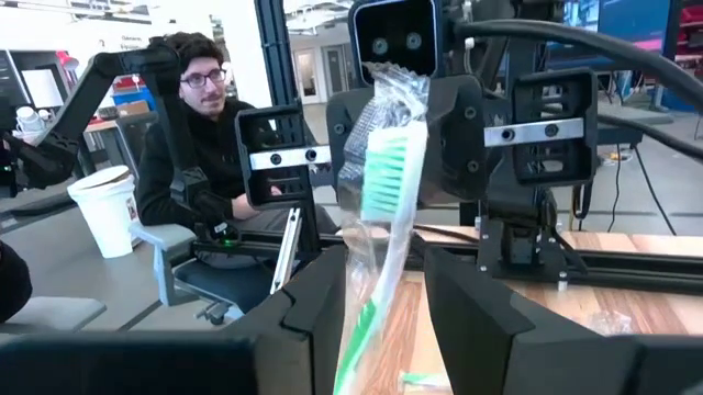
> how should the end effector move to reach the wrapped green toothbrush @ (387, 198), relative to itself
0.0cm to the right; 1.8cm up; 0.4cm forward
